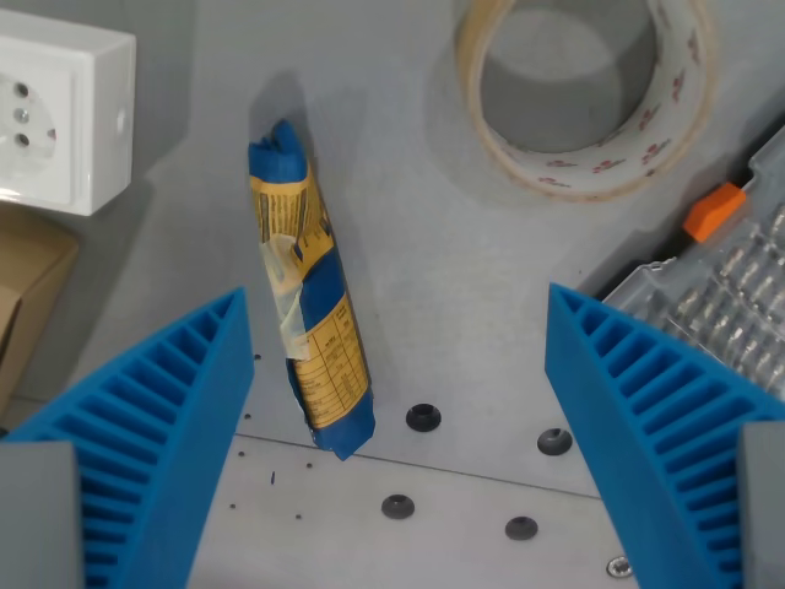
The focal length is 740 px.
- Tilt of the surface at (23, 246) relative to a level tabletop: 89 deg
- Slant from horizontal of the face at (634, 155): 89 deg
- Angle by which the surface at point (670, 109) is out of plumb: 1 deg
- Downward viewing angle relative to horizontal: 64 deg
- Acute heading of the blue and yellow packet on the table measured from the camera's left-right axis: 79 deg
